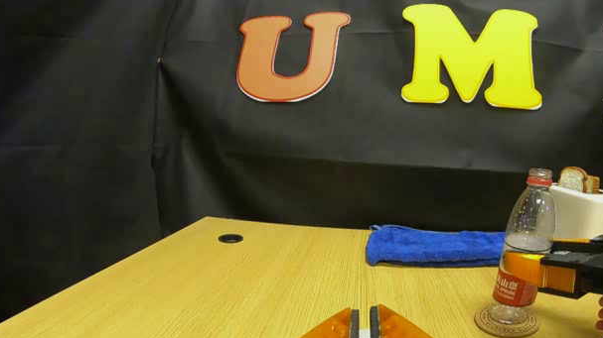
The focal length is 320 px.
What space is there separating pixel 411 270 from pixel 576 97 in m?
0.596

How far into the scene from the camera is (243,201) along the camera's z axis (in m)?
0.837

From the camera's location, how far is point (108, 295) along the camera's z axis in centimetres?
34.9

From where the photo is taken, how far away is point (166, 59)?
851 millimetres

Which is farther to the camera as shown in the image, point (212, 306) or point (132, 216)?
point (132, 216)

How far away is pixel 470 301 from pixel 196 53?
3.095ft

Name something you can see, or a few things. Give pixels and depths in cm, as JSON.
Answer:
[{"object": "round brown coaster", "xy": [507, 321], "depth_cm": 27.7}, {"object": "pale wooden table", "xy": [162, 313], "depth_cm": 33.0}]

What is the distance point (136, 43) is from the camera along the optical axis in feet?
2.493

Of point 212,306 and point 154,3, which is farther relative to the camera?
point 154,3

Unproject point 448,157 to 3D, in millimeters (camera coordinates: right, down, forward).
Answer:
(322, -32, 646)

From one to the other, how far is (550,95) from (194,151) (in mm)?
940

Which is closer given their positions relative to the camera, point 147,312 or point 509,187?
point 147,312

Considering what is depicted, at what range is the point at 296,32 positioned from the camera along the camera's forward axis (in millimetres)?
785

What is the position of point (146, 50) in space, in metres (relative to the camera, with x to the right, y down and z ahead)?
(-0.473, -0.391, 0.795)

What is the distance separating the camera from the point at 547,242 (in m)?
0.257

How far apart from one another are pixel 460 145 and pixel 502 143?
9.9 centimetres

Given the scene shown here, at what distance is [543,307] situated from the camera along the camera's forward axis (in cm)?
29.9

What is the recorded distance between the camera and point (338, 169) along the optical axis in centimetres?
73.4
